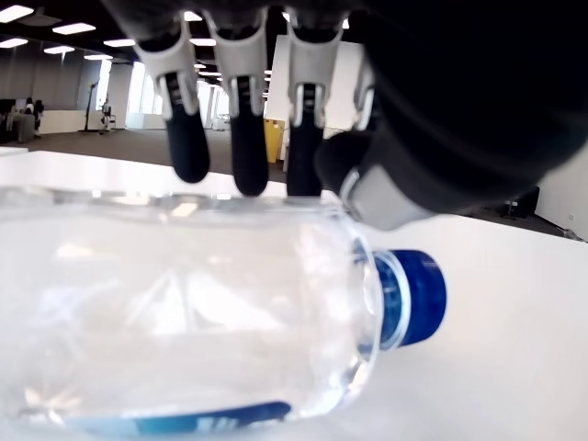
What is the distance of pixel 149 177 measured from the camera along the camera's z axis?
46.3 centimetres

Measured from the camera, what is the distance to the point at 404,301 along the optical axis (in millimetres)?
119

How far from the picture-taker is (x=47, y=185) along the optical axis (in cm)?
36.2

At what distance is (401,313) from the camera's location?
0.119 m

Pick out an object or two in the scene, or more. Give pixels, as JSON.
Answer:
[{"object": "bottle", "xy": [183, 312]}]
